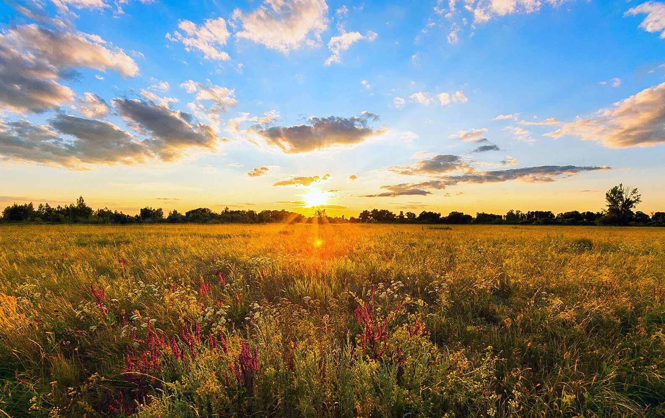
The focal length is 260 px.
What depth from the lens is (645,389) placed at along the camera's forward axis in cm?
249

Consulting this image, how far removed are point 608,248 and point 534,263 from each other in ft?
22.5

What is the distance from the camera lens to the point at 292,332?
10.6ft

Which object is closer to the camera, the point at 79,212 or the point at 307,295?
the point at 307,295

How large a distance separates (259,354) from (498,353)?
2615mm

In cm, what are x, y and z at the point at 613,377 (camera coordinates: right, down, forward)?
(270, 162, 251)

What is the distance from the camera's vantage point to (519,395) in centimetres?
220

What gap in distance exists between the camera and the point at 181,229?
96.5 feet

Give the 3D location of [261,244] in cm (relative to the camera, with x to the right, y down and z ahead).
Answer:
(-315, 156, 1168)

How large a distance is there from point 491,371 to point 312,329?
5.97 ft

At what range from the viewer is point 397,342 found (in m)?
2.72

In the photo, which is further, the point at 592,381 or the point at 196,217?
the point at 196,217

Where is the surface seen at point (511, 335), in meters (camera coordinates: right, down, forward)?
(2.24, 1.58, 3.27)

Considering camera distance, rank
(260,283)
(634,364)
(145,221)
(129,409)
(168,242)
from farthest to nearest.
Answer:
(145,221) > (168,242) > (260,283) > (634,364) > (129,409)

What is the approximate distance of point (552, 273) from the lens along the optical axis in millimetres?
5977

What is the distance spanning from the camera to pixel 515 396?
213cm

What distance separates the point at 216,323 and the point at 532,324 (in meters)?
4.33

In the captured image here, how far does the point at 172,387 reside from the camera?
2064mm

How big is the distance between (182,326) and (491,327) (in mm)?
3974

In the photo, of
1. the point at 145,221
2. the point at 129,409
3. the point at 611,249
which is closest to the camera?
the point at 129,409

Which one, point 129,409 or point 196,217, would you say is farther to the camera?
point 196,217

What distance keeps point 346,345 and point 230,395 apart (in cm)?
118

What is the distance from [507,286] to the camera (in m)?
5.21
